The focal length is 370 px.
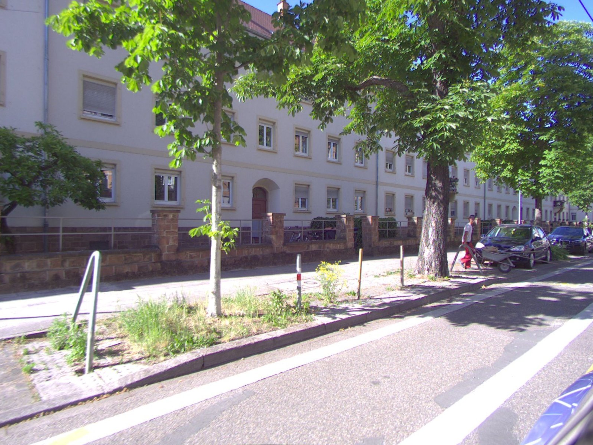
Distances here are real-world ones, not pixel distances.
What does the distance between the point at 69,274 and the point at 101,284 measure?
0.65 m

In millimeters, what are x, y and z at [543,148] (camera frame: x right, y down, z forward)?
(10887, -3154, 17063)

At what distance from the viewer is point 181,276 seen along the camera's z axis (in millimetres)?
8821

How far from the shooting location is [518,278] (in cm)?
1052

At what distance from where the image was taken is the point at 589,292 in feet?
27.4

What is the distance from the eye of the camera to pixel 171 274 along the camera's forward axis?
29.1 feet

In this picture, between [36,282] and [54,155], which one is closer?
[36,282]

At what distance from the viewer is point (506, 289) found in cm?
878

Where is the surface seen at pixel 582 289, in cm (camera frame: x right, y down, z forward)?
(646, 145, 885)

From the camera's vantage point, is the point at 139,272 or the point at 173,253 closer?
the point at 139,272

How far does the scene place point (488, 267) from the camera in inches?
496

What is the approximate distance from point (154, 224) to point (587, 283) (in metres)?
11.0

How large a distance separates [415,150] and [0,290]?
29.9 feet

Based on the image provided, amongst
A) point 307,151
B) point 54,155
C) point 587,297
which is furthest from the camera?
point 307,151

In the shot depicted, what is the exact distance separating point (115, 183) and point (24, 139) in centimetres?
423

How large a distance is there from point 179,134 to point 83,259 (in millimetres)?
4111

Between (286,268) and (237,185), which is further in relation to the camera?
(237,185)

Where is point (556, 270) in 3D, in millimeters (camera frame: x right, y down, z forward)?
(8280, 1473, 12410)

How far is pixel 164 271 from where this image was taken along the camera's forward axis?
28.7 ft

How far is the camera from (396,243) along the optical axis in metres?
16.2

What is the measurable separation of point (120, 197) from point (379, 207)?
57.3 feet

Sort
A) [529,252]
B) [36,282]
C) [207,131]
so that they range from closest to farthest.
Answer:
1. [207,131]
2. [36,282]
3. [529,252]

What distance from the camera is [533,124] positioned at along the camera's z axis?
17.5 metres
